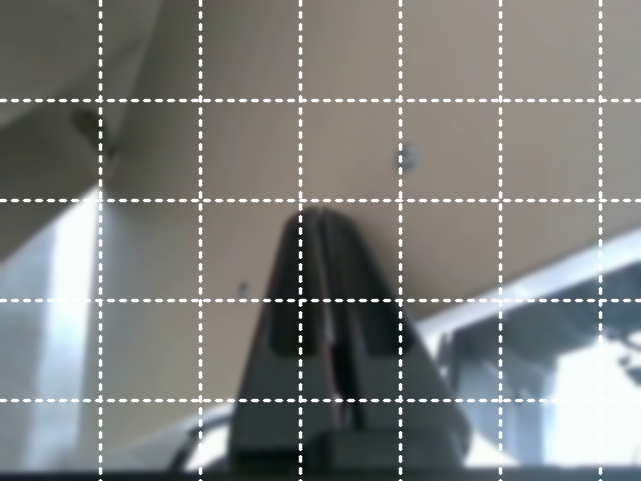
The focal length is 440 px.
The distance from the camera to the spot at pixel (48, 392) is 24 inches.
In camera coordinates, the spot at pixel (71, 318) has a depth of 26 inches.
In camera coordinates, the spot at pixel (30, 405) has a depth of 23 inches.
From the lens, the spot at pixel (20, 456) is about 22 inches away.
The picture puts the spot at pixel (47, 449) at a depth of 23 inches.
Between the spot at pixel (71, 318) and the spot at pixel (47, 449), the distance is 8 inches.
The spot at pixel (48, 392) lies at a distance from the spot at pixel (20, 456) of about 3 inches.
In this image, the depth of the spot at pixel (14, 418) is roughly 22 inches.
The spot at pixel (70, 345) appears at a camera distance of 26 inches.
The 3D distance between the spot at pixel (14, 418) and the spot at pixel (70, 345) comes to 5 inches.
